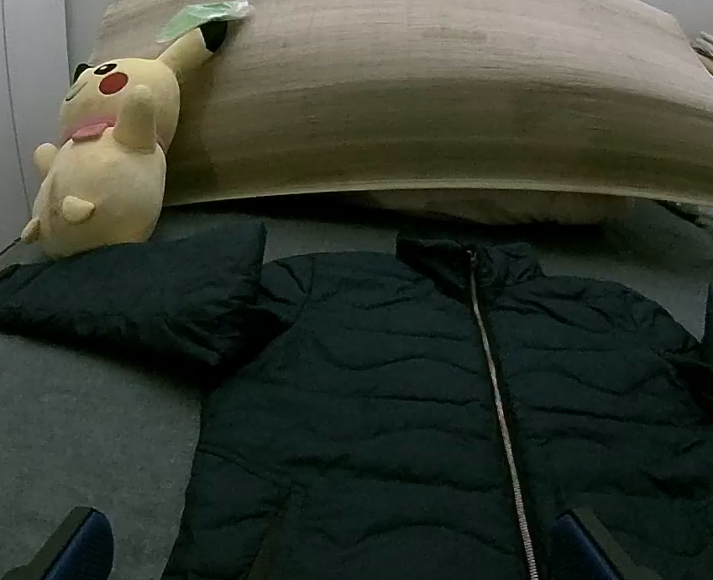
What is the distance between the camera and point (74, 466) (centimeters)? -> 33.1 cm
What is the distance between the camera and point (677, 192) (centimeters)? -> 71.2 cm
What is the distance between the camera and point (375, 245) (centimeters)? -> 70.0 cm
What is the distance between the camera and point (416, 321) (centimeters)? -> 50.2 cm
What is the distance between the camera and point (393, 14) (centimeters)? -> 72.2 cm
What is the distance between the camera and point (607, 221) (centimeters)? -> 92.1 cm
